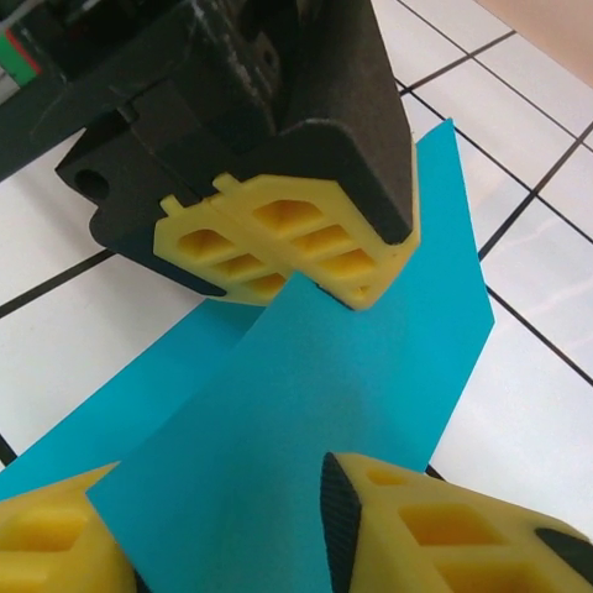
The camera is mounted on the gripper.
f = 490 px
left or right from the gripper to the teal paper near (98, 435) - left
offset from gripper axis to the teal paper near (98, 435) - left: 4 centimeters and down: 3 centimeters
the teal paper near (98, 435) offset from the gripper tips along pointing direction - 4 centimeters
